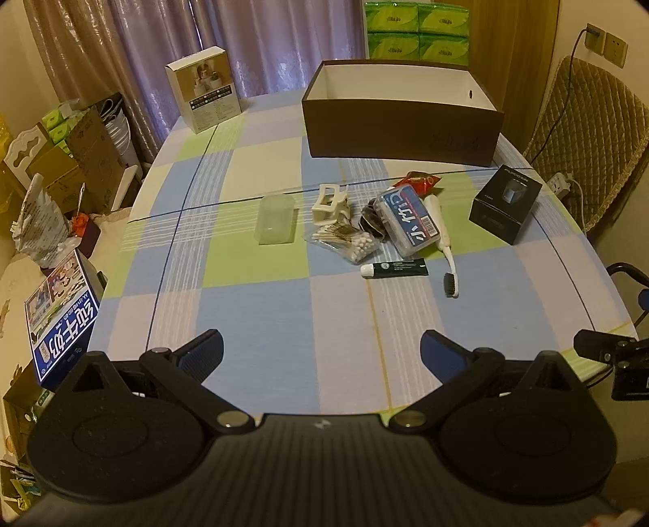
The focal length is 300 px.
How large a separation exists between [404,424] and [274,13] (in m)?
1.494

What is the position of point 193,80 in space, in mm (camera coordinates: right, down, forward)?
(-307, -424, 572)

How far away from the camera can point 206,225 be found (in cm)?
46.9

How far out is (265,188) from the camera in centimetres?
51.2

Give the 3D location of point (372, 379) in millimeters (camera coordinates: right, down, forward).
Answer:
(49, 121, 293)

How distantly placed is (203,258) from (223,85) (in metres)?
0.486

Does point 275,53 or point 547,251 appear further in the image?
point 275,53

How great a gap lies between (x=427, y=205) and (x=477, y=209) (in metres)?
0.077

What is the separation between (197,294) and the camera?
15.06 inches

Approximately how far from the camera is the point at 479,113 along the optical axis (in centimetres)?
42.4

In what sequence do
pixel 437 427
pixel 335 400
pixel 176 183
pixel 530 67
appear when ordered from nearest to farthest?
1. pixel 437 427
2. pixel 335 400
3. pixel 176 183
4. pixel 530 67

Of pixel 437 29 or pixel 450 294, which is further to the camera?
pixel 437 29

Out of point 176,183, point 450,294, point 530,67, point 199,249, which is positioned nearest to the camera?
point 450,294

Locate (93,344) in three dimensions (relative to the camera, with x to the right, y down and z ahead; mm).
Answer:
(-347, 126, 346)

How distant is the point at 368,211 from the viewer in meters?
0.404

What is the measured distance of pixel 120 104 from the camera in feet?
3.467

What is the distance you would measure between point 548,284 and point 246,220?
462 millimetres

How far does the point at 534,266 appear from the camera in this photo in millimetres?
357

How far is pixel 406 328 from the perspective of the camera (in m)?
0.326

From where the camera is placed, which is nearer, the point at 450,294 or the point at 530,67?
the point at 450,294

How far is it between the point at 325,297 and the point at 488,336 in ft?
0.664

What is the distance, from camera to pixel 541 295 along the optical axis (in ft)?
1.077

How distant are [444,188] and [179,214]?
466 millimetres
